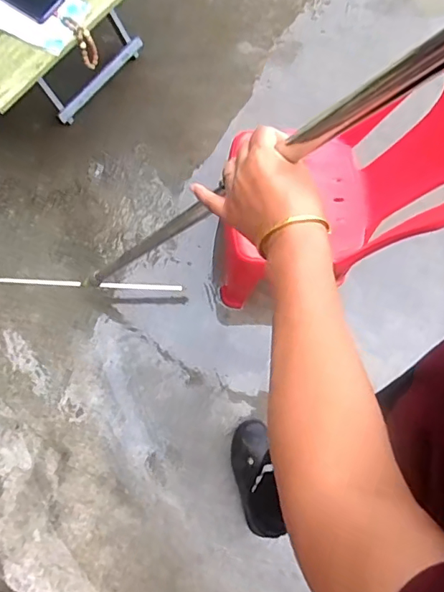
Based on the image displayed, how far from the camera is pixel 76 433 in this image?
48.77 inches

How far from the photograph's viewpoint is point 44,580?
3.733ft

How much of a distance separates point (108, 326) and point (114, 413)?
0.227m

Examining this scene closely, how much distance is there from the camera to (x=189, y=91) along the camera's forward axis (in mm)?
1579

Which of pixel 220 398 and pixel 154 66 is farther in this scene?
pixel 154 66

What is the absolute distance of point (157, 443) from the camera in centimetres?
126.3

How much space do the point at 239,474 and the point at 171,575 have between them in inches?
10.83

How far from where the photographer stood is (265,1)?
1.709 m

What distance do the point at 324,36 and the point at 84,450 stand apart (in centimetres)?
152.8

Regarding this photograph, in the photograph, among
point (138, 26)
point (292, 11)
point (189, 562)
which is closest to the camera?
point (189, 562)

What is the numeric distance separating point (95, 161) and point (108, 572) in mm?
1086

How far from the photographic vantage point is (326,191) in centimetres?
114.7

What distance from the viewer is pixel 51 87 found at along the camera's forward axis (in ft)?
4.594

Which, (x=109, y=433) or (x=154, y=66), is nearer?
(x=109, y=433)

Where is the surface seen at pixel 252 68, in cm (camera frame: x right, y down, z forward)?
(9.9, -75.5, 162.0)

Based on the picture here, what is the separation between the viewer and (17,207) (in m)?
1.382

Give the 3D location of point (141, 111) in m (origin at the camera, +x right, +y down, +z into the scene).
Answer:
(-0.250, -0.573, 1.515)

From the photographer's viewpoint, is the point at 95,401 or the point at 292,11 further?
the point at 292,11

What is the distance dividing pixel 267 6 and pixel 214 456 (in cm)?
150.1

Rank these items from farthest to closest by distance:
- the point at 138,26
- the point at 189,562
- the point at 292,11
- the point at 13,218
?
the point at 292,11 → the point at 138,26 → the point at 13,218 → the point at 189,562

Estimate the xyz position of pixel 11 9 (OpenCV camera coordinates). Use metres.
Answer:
(-0.403, -0.548, 0.928)

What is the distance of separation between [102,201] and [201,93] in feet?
1.654

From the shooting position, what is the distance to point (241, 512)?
1.206 m
